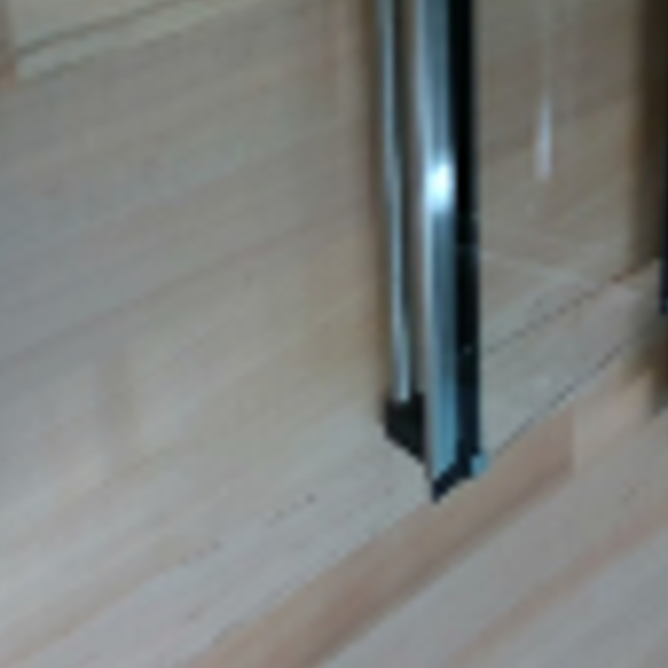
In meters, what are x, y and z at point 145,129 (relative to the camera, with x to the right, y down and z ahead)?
(-0.065, -0.053, 0.335)

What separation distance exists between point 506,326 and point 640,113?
0.11 meters

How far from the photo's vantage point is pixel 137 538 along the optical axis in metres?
0.36

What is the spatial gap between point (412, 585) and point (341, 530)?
0.05 metres

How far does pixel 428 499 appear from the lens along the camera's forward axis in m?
0.45

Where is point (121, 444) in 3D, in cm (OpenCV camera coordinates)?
(-7.8, 3.0, 35.3)

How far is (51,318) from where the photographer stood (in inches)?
12.91

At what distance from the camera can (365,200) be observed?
1.295 ft

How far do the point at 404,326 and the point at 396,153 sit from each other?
2.14 inches

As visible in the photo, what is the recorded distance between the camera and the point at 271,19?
355 mm

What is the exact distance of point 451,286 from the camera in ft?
1.31

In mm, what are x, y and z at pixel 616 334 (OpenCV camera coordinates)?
(147, 0, 510)

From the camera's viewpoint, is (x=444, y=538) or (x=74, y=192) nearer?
(x=74, y=192)

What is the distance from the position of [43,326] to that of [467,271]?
0.568 ft

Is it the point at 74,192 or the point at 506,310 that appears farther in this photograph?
the point at 506,310

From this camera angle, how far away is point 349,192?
1.278 feet

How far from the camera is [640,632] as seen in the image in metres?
0.57

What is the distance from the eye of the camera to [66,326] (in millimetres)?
332

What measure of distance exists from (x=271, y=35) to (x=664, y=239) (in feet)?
0.84

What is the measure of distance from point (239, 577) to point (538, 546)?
17.9cm
